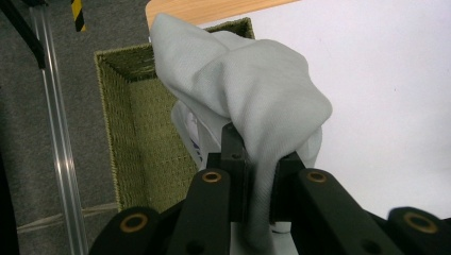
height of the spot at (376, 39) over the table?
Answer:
Approx. 0.0 in.
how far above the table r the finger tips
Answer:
Approx. 13.8 in.
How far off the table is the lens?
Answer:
Approx. 18.3 in.
